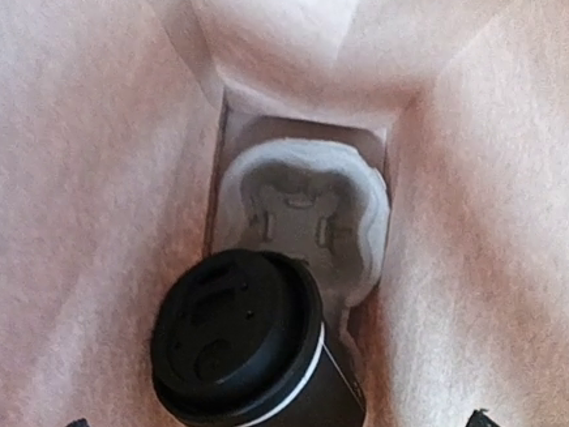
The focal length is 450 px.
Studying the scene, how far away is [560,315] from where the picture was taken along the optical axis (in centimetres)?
10.4

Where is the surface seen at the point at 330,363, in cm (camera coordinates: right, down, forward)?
(2.2, 7.0, 20.2)

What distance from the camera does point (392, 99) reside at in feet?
0.755

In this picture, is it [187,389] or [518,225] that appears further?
[187,389]

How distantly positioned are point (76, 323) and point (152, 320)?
2.91 inches

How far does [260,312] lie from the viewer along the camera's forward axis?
0.176 metres

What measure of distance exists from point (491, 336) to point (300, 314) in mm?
76

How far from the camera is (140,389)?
0.172 meters

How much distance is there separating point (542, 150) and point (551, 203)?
0.053 feet

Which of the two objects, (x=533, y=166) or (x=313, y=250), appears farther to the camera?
(x=313, y=250)

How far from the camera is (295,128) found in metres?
0.280

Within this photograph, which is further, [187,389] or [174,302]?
[174,302]

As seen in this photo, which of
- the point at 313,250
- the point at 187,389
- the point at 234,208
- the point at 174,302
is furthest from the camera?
the point at 313,250

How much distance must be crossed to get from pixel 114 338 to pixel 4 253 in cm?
7.0

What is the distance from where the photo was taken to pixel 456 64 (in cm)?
17.2

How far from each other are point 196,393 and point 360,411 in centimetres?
10.5

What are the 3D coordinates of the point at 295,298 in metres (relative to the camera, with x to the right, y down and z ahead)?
(0.005, 0.034, 0.181)

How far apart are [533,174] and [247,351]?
0.120 meters

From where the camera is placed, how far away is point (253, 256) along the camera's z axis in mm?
191

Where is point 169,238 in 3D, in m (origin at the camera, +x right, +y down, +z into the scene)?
(-0.052, 0.011, 0.197)

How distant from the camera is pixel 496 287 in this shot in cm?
13.9

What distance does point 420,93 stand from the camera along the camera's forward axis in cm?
21.5

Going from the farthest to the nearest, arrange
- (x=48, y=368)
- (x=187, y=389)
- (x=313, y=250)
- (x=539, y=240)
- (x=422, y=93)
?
(x=313, y=250), (x=422, y=93), (x=187, y=389), (x=539, y=240), (x=48, y=368)
